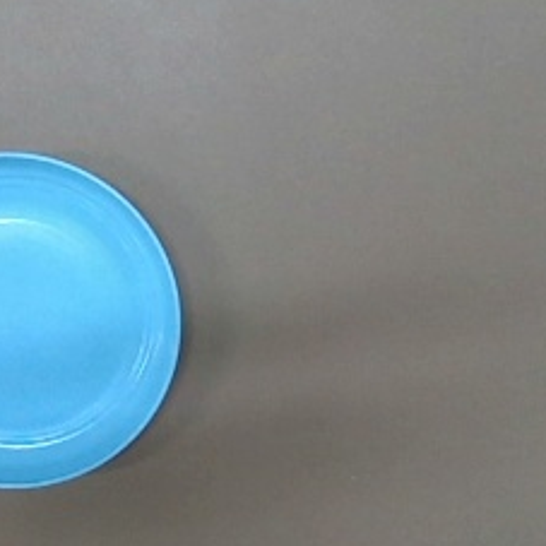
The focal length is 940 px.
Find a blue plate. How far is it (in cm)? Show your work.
Pixel: (8, 289)
Edge pixels: (9, 155), (9, 487)
Size in the image = 487 - 155 = 332 px
True size ≈ 19.6 cm
Distance from the camera = focal length · true size / size in the image = 940 · 19.6 / 332 = 55.5 cm
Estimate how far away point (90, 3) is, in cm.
53.7
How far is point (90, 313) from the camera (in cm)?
55.5
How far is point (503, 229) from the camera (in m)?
0.55
